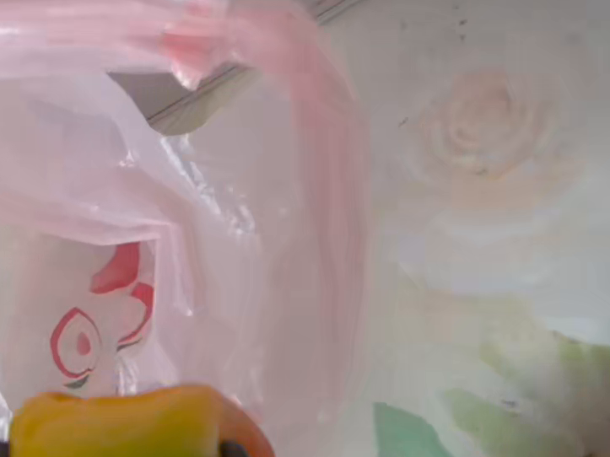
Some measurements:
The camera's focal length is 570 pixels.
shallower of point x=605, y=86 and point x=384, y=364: Point x=605, y=86
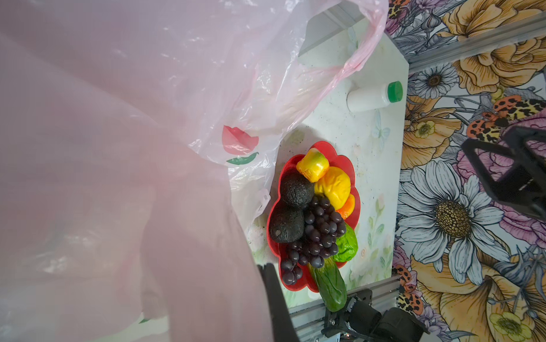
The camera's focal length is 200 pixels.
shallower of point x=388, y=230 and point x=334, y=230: Point x=334, y=230
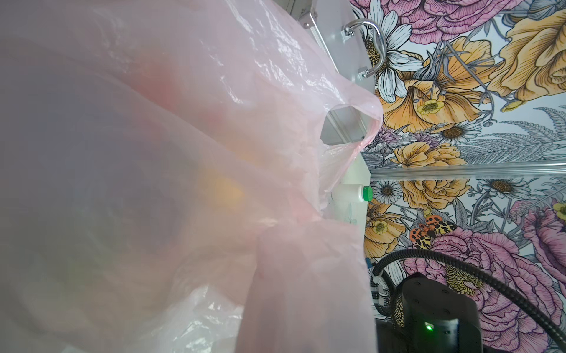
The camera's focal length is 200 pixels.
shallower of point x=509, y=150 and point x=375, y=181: Point x=509, y=150
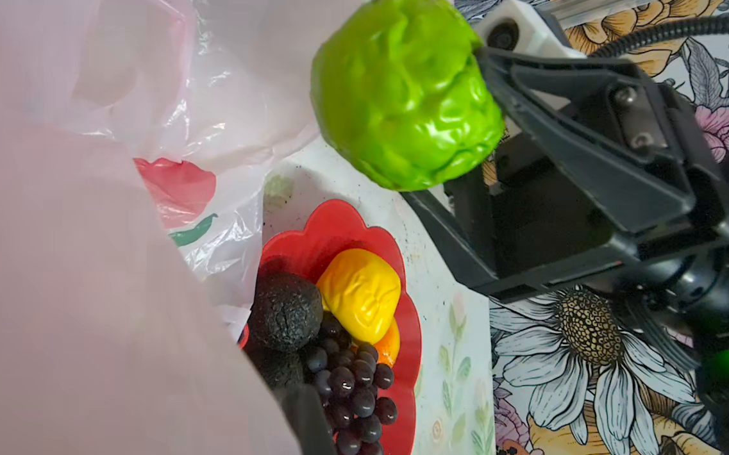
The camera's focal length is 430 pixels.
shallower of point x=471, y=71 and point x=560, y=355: Point x=471, y=71
